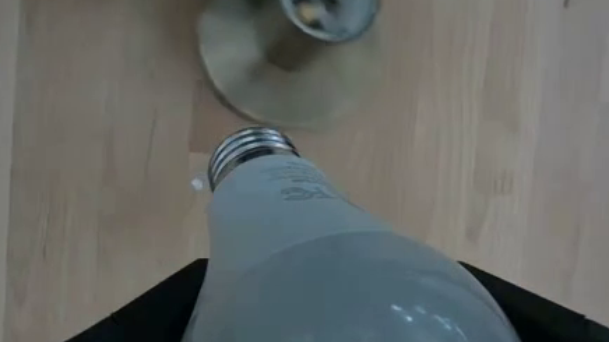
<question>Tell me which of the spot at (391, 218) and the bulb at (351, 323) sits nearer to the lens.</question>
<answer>The bulb at (351, 323)</answer>
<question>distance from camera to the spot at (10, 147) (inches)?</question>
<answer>8.7 inches</answer>
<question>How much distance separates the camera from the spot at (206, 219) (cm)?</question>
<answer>24.5 centimetres</answer>
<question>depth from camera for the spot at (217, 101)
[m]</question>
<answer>0.246 metres</answer>
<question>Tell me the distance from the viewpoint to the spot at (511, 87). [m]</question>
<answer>0.291 metres</answer>
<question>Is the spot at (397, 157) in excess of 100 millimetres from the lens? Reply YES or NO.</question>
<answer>YES</answer>
